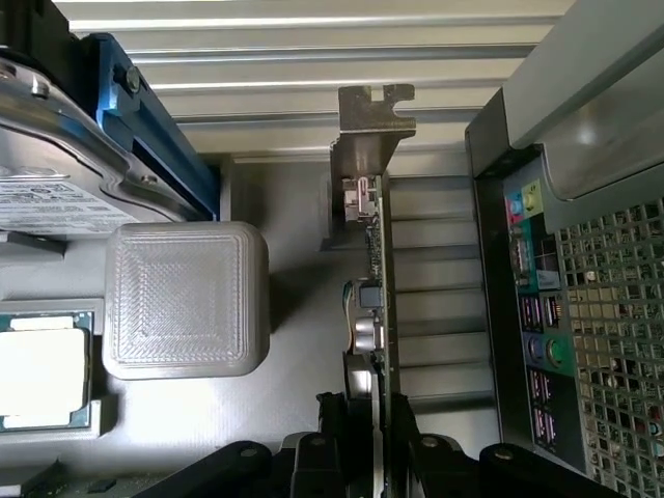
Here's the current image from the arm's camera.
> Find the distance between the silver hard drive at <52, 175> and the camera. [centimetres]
Around 11.0cm
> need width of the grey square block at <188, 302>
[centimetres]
Around 2.9cm
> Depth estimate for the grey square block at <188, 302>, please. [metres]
Around 0.072m
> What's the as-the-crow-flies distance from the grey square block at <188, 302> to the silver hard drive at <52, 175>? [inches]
Around 2.8in
